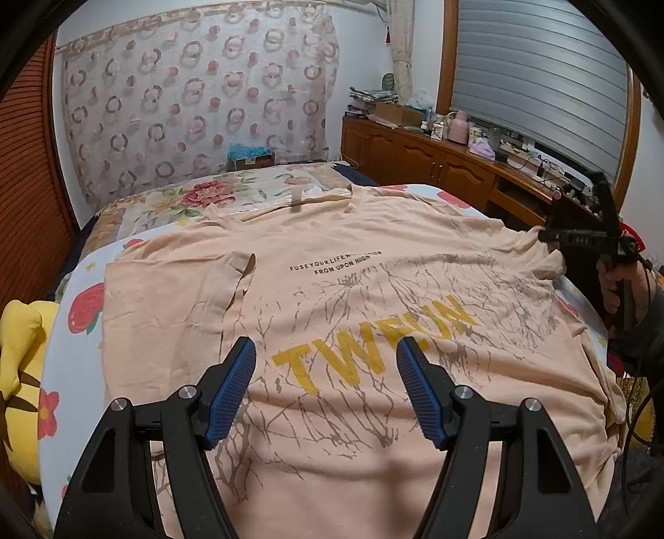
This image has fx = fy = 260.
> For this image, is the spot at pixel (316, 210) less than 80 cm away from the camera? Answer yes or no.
yes
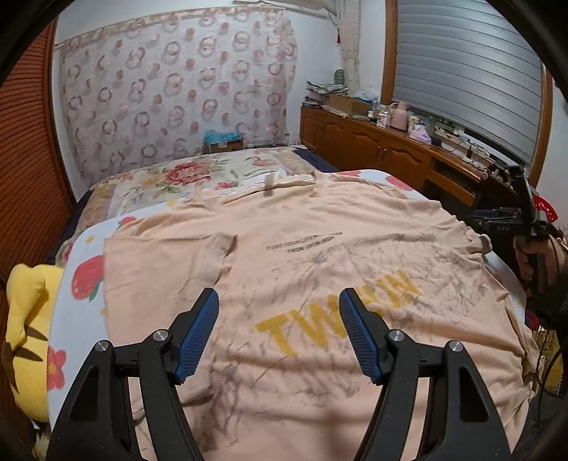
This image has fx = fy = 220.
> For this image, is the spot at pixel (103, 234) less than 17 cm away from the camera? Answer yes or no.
no
